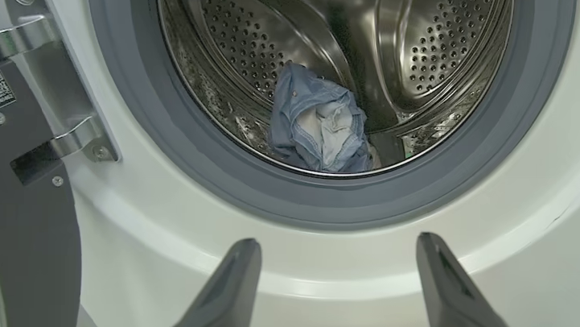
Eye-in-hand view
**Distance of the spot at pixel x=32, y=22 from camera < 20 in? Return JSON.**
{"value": true}

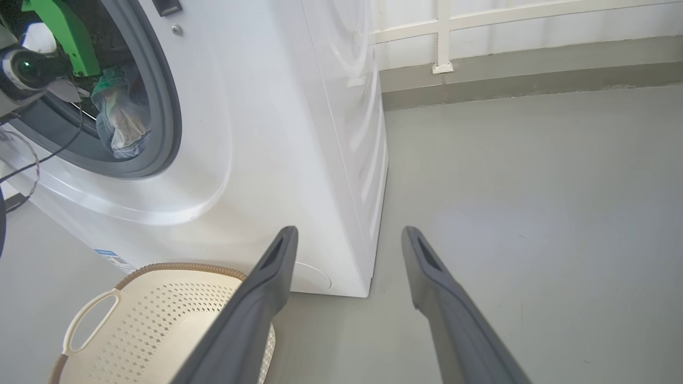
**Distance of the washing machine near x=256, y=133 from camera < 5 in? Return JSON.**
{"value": false}

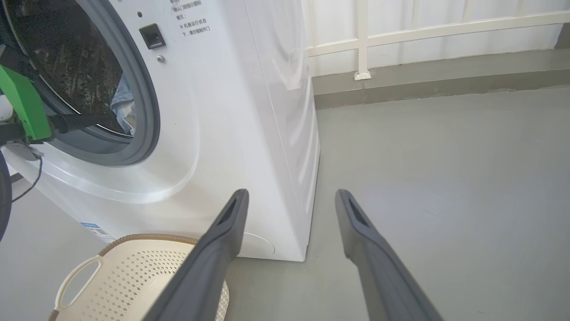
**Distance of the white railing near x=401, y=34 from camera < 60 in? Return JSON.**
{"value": true}

